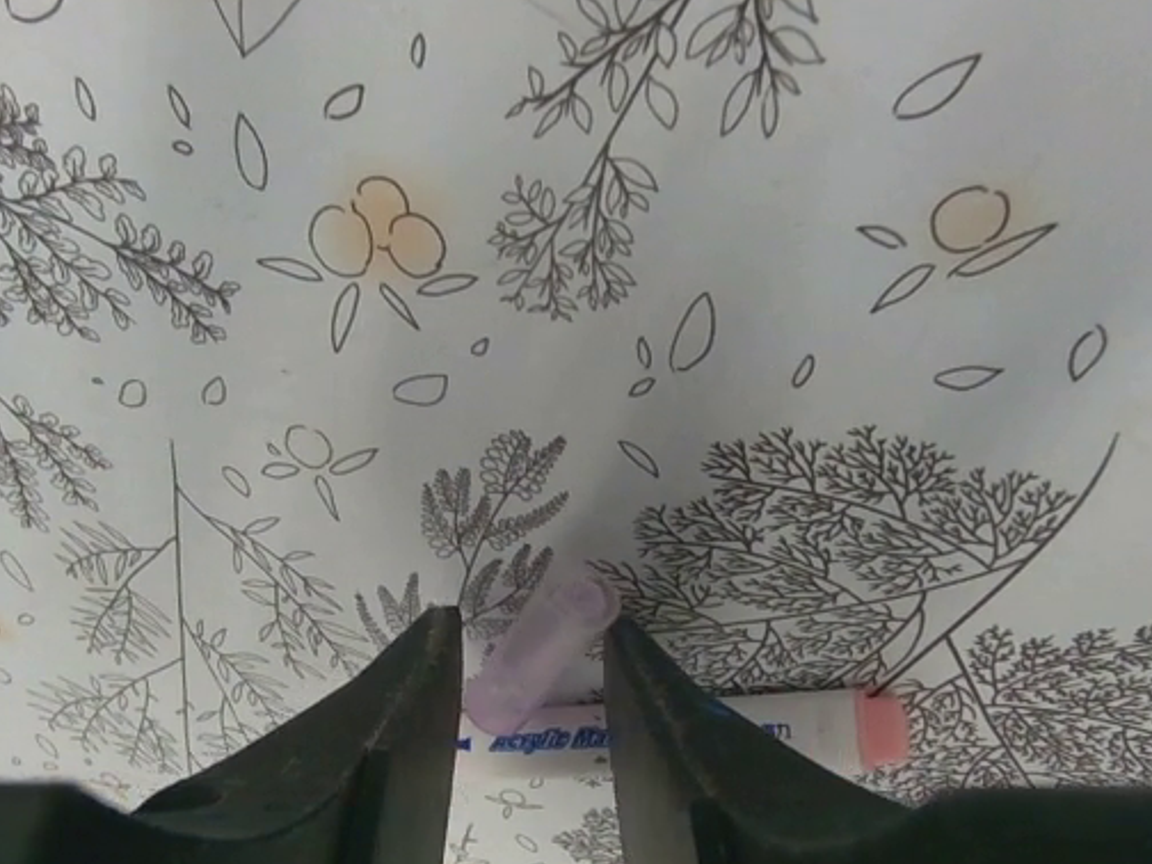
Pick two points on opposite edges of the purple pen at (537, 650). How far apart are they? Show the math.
Actual span: about 1.1 cm
Endpoints: (511, 628), (561, 671)
Span in the image = sqrt((561 - 511)^2 + (671 - 628)^2) = 66 px
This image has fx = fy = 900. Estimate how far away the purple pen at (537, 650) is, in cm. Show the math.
Depth = focal length * actual span / span in the image = 900 * 1.1 / 66 = 15.0 cm
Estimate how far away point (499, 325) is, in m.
0.115
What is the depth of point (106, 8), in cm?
9.9
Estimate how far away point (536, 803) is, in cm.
19.6
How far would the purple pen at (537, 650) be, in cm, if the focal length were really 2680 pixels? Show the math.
Depth = focal length * actual span / span in the image = 2680 * 1.1 / 66 = 44.7 cm
